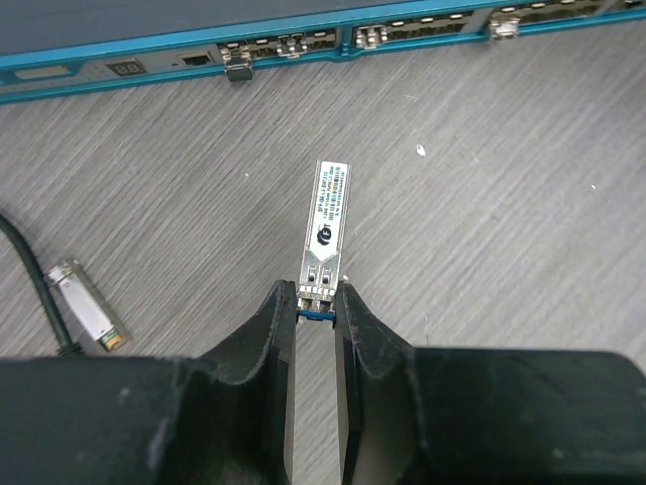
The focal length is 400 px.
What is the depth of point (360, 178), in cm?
21.7
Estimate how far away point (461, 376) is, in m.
0.033
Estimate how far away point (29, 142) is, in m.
0.219
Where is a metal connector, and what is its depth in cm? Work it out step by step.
Position in the image: (86, 303)
Edge pixels: (59, 265), (116, 348)
Apparent size = sqrt((116 - 59)^2 + (348 - 265)^2) = 101 px
Real size ≈ 5.3 cm
Depth = focal length * real size / apparent size = 400 * 5.3 / 101 = 21.0 cm
